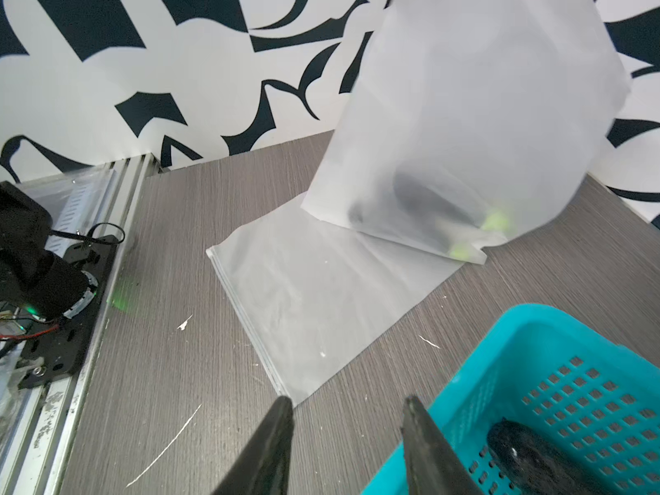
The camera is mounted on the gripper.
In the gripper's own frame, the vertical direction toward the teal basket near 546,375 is down.
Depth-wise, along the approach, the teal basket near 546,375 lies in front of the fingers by 0.090 meters.
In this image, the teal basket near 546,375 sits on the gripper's right.
